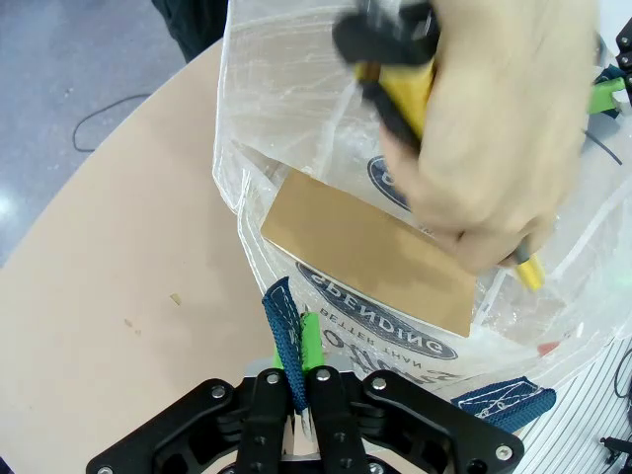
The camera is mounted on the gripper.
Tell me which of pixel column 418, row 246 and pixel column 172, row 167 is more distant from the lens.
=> pixel column 172, row 167
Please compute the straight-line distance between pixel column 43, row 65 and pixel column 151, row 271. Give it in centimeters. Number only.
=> 189.0
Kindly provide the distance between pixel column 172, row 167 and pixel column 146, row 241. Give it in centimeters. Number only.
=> 8.3
